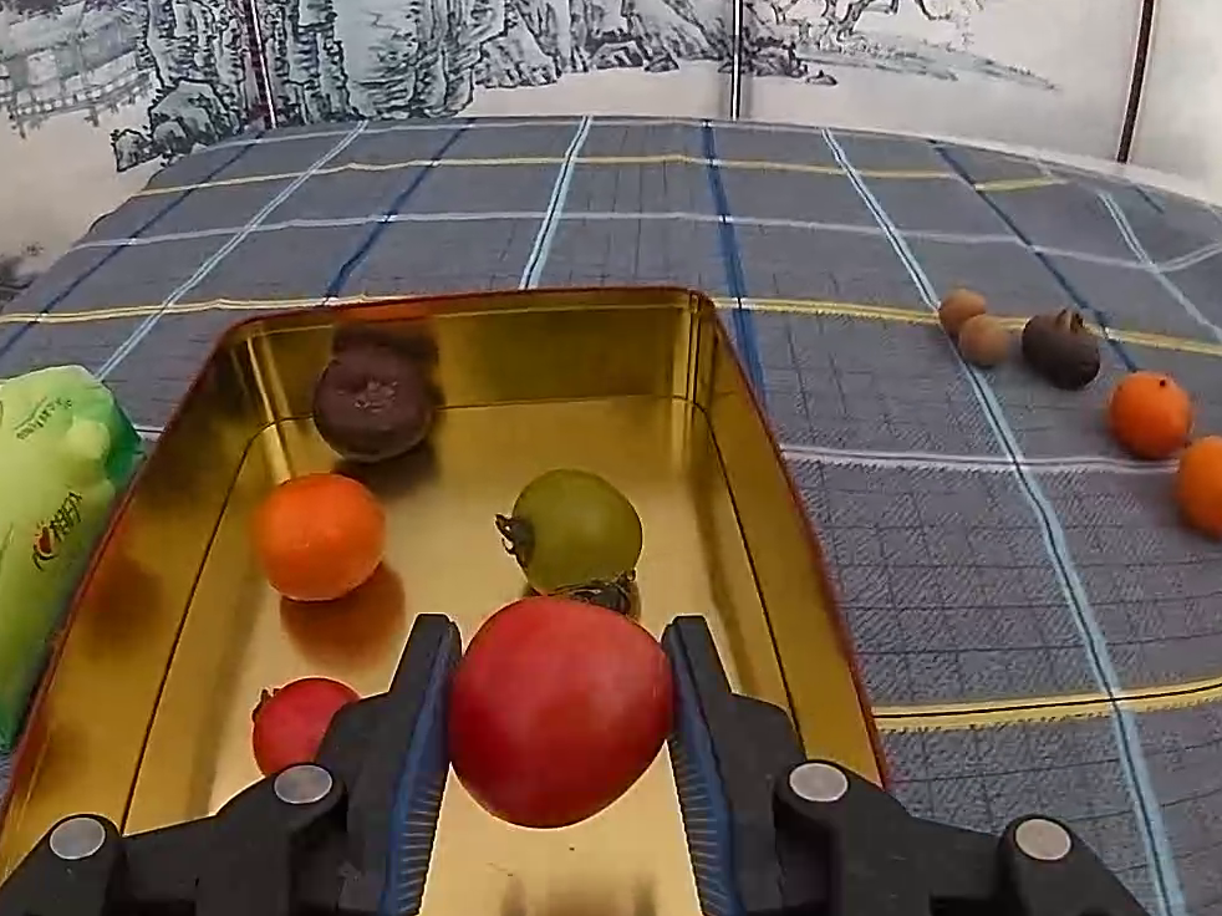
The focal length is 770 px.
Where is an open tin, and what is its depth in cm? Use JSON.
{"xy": [728, 393], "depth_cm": 23.2}
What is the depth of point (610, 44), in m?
0.69
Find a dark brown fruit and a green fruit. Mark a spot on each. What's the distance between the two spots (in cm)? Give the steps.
Dark brown fruit: at (371, 407), depth ≈ 25.6 cm
Green fruit: at (578, 532), depth ≈ 20.0 cm
Gap across the image ≈ 7.8 cm
Depth gap = 25.6 − 20.0 = 5.6 cm
Distance = √(gap across the image² + depth gap²) = √(7.8² + 5.6²) = 9.6 cm
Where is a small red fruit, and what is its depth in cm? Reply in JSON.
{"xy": [298, 717], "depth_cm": 15.7}
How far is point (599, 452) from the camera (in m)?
0.27
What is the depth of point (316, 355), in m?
0.27
